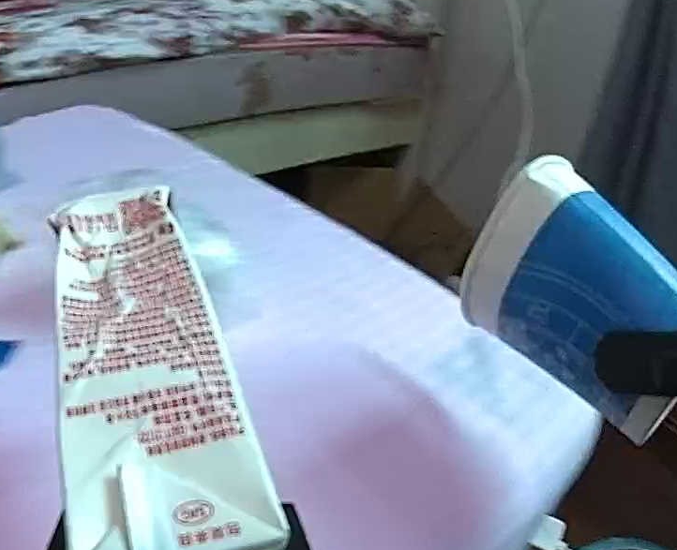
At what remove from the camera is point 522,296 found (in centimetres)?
18.4

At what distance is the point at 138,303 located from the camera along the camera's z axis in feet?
0.38

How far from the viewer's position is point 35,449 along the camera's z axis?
0.605 ft

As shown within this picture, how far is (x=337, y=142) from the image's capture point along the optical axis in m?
0.98

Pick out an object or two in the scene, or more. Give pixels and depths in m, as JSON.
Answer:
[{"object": "red-and-white carton", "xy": [151, 383], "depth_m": 0.101}]

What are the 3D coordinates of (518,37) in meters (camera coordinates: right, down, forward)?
(0.348, -0.432, 0.953)

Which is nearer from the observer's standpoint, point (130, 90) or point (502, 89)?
point (130, 90)

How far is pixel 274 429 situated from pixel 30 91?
0.51 meters

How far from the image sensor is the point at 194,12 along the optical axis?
69.6 cm

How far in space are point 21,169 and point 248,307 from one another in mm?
256

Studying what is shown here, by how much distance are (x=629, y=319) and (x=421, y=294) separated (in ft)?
0.50

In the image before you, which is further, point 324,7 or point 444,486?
point 324,7

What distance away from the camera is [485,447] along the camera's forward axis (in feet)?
0.73

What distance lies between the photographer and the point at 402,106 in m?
1.06

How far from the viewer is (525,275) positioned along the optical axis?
182 mm

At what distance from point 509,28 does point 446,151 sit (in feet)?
0.96

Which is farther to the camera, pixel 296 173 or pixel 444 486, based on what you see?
pixel 296 173

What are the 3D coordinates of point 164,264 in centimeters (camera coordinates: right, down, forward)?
(-4.0, -0.3, 12.8)
